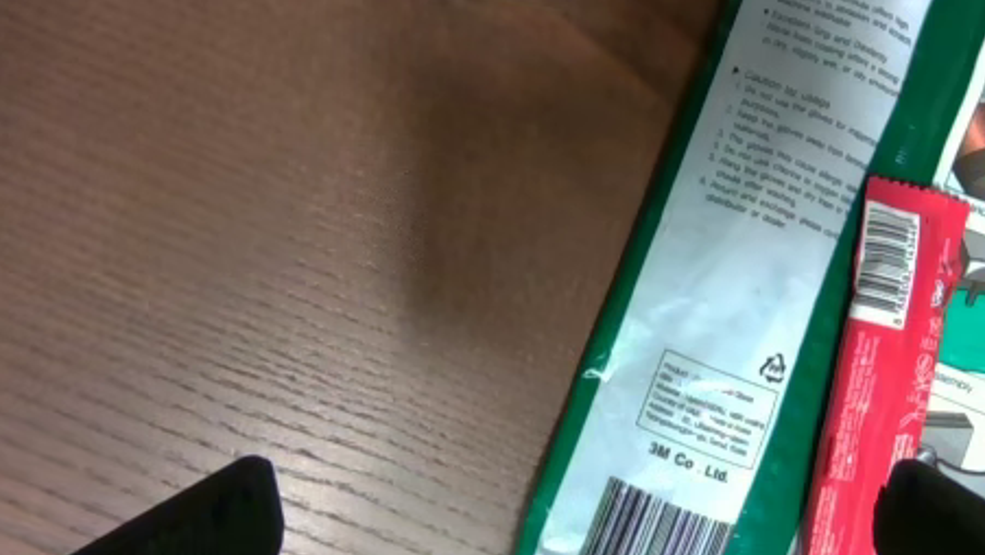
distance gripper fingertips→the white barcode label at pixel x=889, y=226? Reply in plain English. The distance from the fingertips to the white barcode label at pixel x=889, y=226 is 5.5 inches.
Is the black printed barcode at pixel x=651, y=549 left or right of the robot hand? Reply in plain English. In this image, the black printed barcode at pixel x=651, y=549 sits on the gripper's right.
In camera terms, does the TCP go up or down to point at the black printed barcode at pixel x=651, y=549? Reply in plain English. The gripper, to aim squarely at the black printed barcode at pixel x=651, y=549, must move in the image down.
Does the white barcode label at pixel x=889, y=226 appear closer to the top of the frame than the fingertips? Yes.
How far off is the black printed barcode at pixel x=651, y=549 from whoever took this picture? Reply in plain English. The black printed barcode at pixel x=651, y=549 lies at roughly 7.5 inches from the camera.
